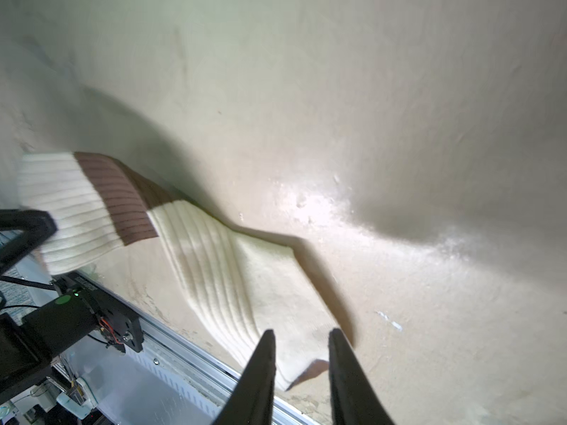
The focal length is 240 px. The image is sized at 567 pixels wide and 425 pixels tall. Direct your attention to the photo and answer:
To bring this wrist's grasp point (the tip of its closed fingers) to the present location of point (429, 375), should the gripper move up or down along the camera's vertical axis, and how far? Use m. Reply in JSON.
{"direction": "down", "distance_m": 0.042}

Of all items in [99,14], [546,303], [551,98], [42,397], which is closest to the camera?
[551,98]

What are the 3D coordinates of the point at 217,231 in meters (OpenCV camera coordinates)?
(-0.045, 0.012, 0.168)

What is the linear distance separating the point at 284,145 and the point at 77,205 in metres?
0.154

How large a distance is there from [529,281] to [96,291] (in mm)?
453

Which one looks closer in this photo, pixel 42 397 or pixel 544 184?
pixel 544 184

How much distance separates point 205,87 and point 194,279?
0.109 metres

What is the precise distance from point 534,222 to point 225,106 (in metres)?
0.153

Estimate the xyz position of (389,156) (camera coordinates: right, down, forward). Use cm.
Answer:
(4.8, -2.4, 10.4)

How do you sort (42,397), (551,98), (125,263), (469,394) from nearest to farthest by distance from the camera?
(551,98) → (469,394) → (125,263) → (42,397)

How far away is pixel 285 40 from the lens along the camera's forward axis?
0.109 meters

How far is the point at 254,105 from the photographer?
0.128 metres

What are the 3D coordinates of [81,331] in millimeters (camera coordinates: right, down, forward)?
(-276, 153, 353)

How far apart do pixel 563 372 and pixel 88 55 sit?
328 millimetres

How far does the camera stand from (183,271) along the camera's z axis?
156 millimetres

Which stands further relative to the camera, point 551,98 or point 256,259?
point 256,259

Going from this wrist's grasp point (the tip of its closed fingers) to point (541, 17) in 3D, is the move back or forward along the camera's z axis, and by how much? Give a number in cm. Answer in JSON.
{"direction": "back", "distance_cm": 2.8}

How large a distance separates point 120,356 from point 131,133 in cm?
39.7

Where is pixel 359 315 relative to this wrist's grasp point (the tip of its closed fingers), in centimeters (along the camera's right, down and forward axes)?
(4.0, 1.1, 5.2)

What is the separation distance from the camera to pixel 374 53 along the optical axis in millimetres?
93

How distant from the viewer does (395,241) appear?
0.118 meters

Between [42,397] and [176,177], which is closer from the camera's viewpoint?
[176,177]

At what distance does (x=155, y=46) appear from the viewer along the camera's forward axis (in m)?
0.147

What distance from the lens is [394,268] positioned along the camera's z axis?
12.4 centimetres

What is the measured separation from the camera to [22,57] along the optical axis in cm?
22.4

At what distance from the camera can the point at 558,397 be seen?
4.17 inches

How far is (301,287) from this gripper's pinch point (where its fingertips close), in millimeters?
57
